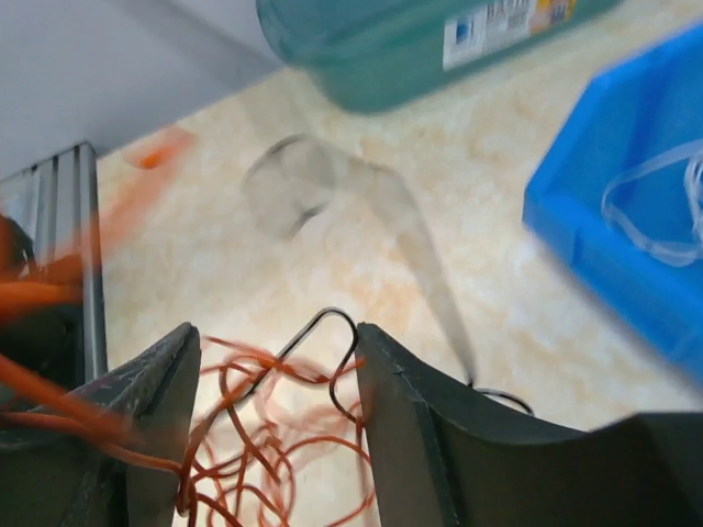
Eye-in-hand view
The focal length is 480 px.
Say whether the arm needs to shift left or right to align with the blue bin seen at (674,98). right
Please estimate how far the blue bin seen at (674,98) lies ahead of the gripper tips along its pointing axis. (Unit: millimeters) ~152 mm
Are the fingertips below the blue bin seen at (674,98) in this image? yes
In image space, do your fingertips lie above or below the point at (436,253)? below
